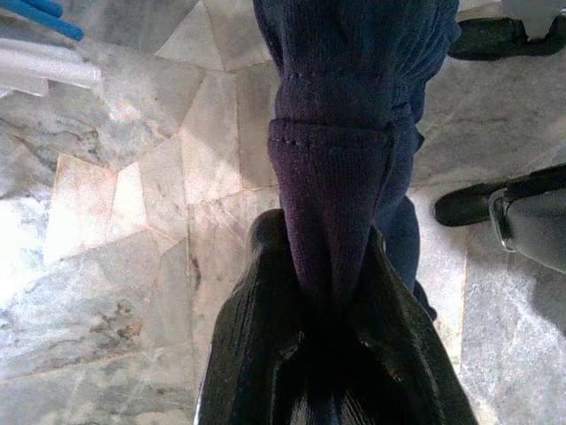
Prompt: I need the actual distance from the surface at column 531, row 181 to the surface at column 505, row 69, not the on-screen one. Give it in m. Number only.
Response: 0.413

Prompt: I'm trying to figure out if the surface at column 505, row 69 or the surface at column 110, row 397 is closer to the camera. Which?
Response: surface at column 505, row 69

Prompt: From this vantage point, how far off is the surface at column 500, row 286? Give it in m. Number only.
Response: 0.677

Prompt: How far does the camera sit from the surface at column 225, row 212? Give it in m. Number only.
Response: 0.844

Prompt: I'd like the distance from the camera to the surface at column 531, row 181. Give it in m. Number only.
Response: 0.341

